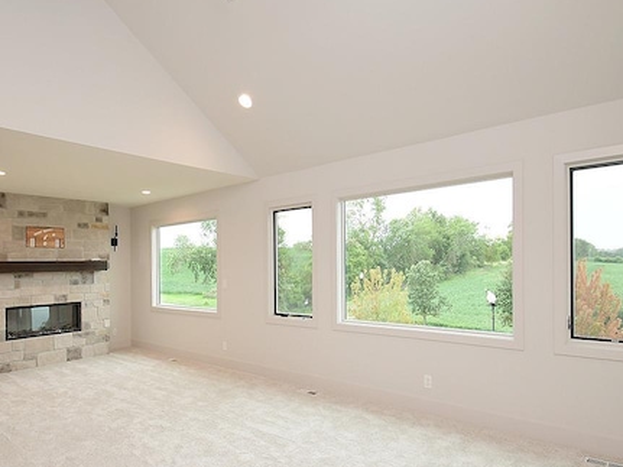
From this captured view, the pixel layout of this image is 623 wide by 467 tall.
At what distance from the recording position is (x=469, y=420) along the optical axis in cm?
389

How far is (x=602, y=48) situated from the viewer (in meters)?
3.17

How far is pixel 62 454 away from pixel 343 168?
368 cm

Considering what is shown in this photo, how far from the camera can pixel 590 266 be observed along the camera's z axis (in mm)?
3558

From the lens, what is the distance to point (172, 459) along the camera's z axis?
2.97 metres

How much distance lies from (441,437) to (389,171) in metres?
2.46

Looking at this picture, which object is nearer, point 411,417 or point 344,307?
point 411,417

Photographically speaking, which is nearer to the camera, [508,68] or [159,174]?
[508,68]

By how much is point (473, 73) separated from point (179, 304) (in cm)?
515

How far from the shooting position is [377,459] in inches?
122

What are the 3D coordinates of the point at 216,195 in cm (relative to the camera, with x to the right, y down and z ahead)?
(-136, -51, 619)

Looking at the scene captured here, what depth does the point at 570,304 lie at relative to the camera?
11.7 ft

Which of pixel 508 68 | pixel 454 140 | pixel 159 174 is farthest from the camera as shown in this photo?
pixel 159 174

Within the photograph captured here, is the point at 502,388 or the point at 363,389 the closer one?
the point at 502,388

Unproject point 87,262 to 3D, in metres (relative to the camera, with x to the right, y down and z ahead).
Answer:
(-3.40, 0.44, 6.40)

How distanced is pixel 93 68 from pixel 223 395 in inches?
133

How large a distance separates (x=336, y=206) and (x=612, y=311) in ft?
8.43

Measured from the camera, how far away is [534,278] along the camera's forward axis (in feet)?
12.1

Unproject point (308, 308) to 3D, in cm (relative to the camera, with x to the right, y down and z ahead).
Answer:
(-5, 89, 519)

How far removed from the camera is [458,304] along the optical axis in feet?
13.9

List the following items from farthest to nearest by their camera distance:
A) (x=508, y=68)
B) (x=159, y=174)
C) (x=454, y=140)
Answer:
(x=159, y=174) > (x=454, y=140) > (x=508, y=68)

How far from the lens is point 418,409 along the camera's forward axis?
4.17 metres

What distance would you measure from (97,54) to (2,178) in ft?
6.96
